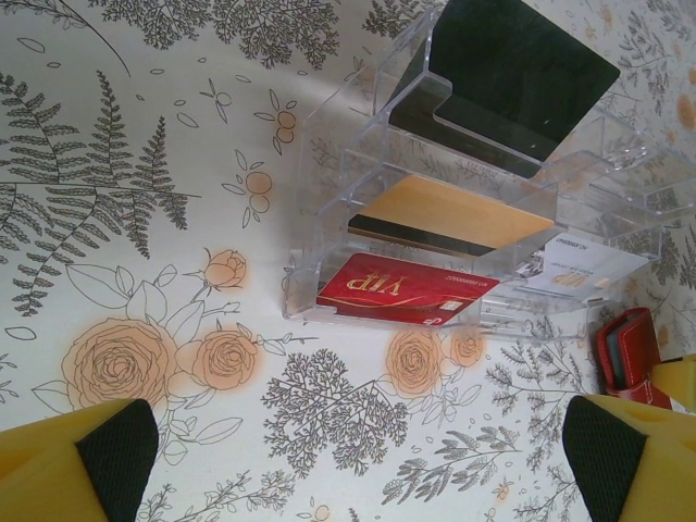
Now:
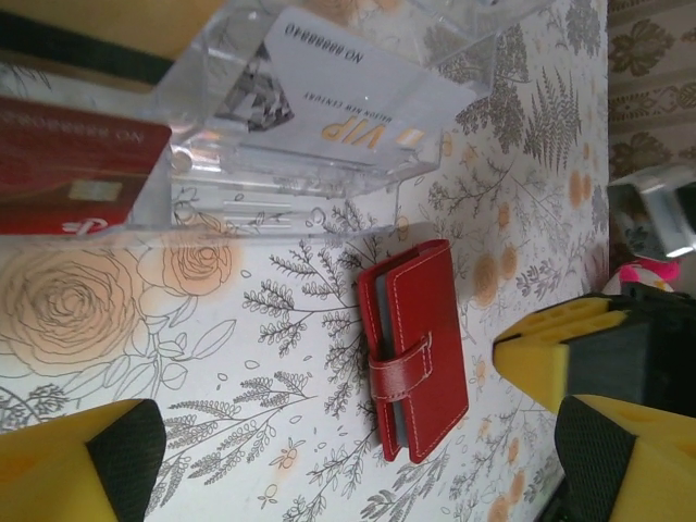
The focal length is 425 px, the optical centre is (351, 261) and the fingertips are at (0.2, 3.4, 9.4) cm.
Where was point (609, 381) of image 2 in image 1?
out of view
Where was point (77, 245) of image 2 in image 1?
[419, 330]
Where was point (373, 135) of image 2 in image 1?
[579, 280]
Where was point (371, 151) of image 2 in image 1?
[575, 289]
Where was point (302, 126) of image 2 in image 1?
[544, 276]
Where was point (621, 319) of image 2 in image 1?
out of view
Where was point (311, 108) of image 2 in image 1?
[552, 268]
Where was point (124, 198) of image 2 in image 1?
[458, 309]
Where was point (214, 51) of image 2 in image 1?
[520, 246]
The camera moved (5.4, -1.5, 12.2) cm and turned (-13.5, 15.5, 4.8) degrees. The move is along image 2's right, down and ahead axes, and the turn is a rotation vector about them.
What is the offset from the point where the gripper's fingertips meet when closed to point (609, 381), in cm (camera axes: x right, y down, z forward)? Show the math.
Same point in image 1: out of view, so can't triangulate
Depth: about 18.6 cm
Right of the camera = (x - centre x) * depth / focal length = (609 - 351) * 18.6 / 425 = 11.3 cm
Down from the camera = (y - centre y) * depth / focal length = (381 - 261) * 18.6 / 425 = 5.3 cm
From the fingertips = (right, down, depth) - fingertips = (11.3, 5.3, 18.6) - (0.2, 3.4, 9.4) = (11.1, 1.9, 9.2) cm
Is that point where the fingertips would close? no
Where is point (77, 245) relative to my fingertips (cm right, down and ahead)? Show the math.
Same point in image 1: (419, 330)
Lens distortion: small
With the camera's turn undone = (419, 330) rotated by (13.5, -15.5, -4.8) degrees = (304, 228)
Shift in x = 304 - 77 = 227 px
Pixels from centre = 304 - 351 = -47 px
Depth = (focal length * move right - pixels from centre * move ahead) / shift = (425 * 5.4 - (-47) * 12.2) / 227 = (2295 - (-573.4)) / 227 = 2868.4 / 227 = 12.6 cm
Right of the camera = (x - centre x) * depth / focal length = (77 - 351) * 12.6 / 425 = -8.1 cm
Down from the camera = (y - centre y) * depth / focal length = (245 - 261) * 12.6 / 425 = -0.5 cm
From the fingertips = (right, down, depth) - fingertips = (-8.1, -0.5, 12.6) - (0.2, 3.4, 9.4) = (-8.3, -3.9, 3.2) cm
Is that point where the fingertips would close? no
